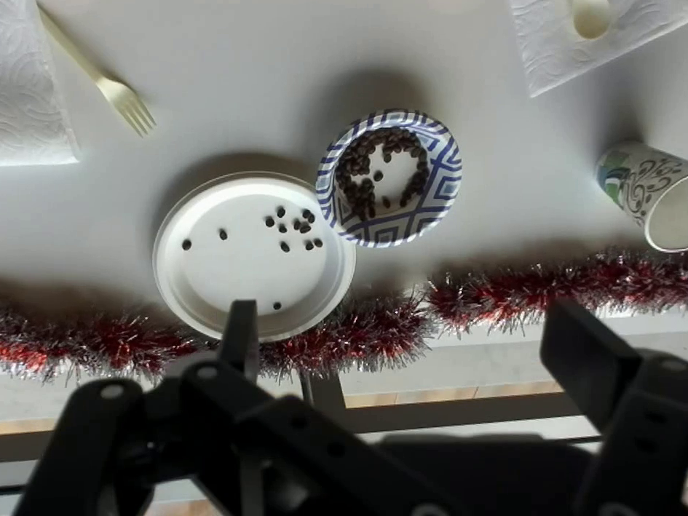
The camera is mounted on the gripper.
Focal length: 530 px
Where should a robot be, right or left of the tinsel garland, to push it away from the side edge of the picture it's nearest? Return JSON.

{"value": "right"}

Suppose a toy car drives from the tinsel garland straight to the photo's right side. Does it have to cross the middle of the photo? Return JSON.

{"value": "no"}

